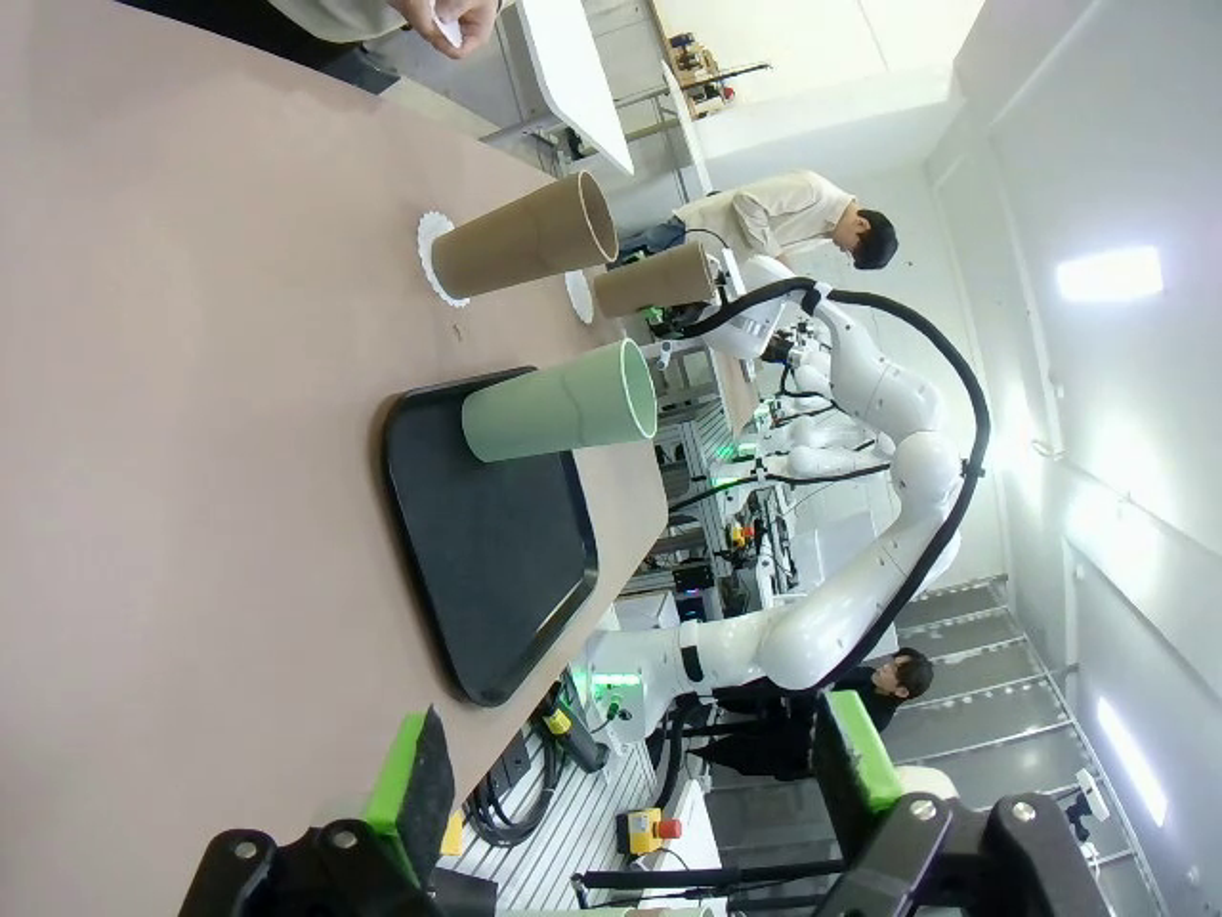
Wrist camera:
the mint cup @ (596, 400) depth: 54.8 cm
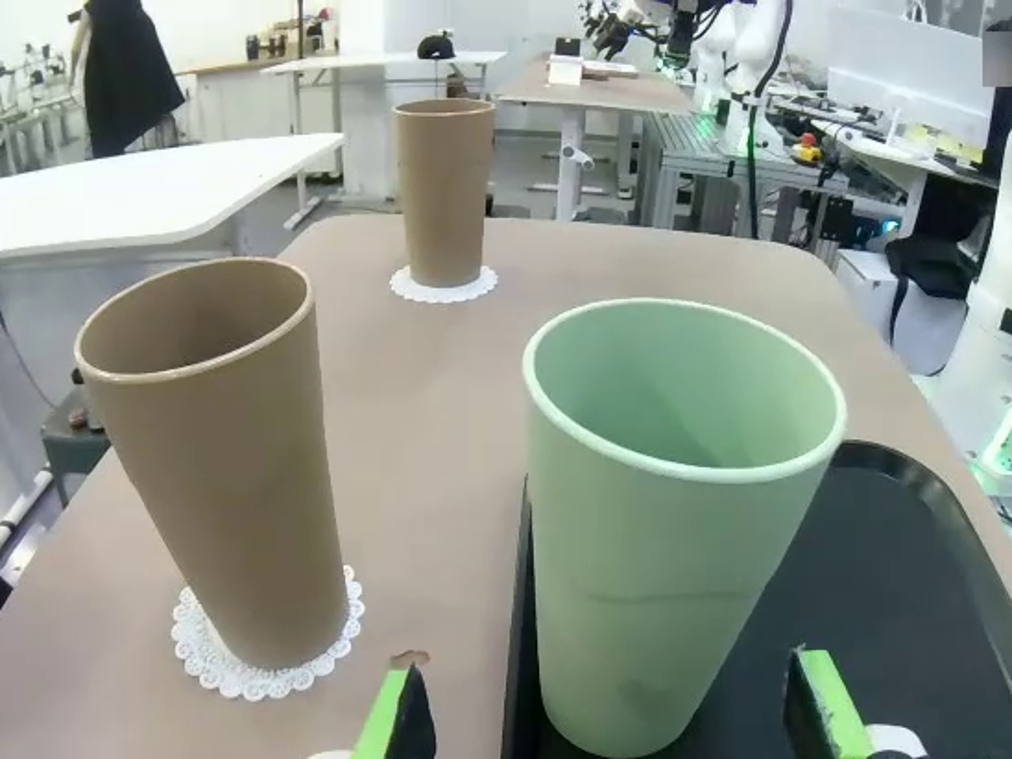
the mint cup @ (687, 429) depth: 22.7 cm
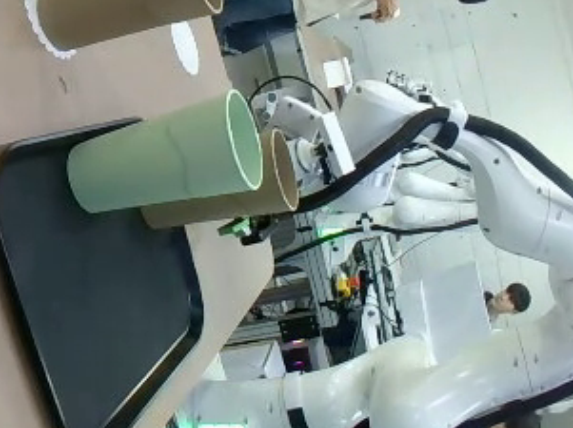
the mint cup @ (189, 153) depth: 55.3 cm
